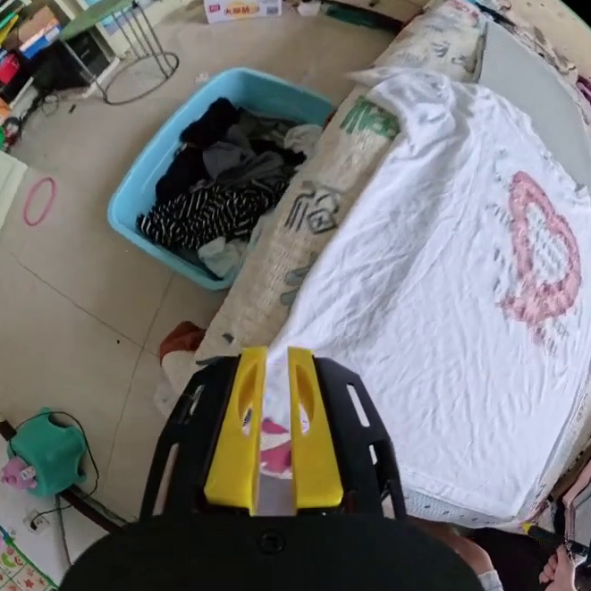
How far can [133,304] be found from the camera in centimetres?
79.4

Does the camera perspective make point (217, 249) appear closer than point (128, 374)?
Yes

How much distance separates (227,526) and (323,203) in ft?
1.071

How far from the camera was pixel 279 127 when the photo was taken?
2.255 feet

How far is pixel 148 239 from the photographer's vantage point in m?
0.598

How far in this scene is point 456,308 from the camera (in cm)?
28.9

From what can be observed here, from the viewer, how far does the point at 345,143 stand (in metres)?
0.330

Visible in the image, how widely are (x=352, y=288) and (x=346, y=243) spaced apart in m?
0.054

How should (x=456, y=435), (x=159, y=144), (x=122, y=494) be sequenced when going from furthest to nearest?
1. (x=122, y=494)
2. (x=159, y=144)
3. (x=456, y=435)

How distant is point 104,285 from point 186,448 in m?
1.014

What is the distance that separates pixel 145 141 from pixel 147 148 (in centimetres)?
45.3

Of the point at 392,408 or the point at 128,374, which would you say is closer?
the point at 392,408

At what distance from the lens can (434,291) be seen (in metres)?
0.291

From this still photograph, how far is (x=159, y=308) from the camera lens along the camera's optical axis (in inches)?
31.31

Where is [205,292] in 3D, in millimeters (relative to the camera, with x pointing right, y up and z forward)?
(-297, 15, 799)

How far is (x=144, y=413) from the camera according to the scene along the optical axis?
2.540ft

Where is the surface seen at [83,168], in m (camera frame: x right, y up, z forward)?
(-0.914, 0.625, 0.811)

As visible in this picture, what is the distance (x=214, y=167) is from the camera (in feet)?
1.943

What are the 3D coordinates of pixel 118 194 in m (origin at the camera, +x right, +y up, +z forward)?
(-0.438, 0.279, 0.524)

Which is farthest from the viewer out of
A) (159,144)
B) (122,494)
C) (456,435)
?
(122,494)

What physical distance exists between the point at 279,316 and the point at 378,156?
0.264 metres

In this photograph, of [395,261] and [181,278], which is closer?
[395,261]

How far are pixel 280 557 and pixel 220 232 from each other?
65.0 cm
